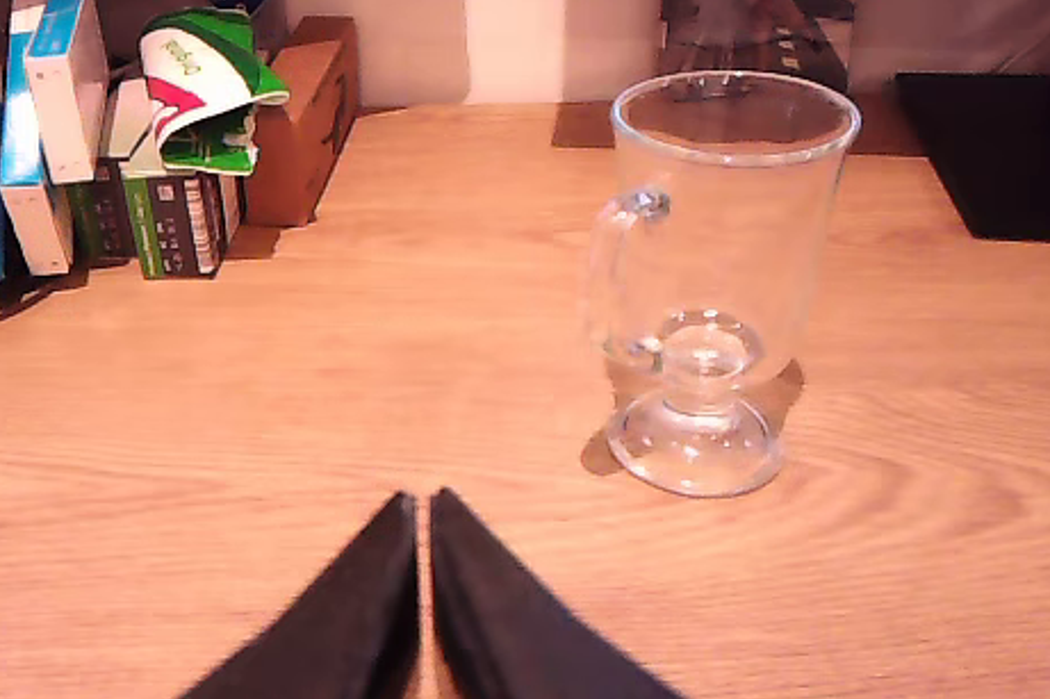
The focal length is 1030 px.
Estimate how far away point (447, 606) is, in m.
0.106
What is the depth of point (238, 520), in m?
0.314
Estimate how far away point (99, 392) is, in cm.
37.5
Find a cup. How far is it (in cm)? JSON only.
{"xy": [727, 158], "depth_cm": 24.8}
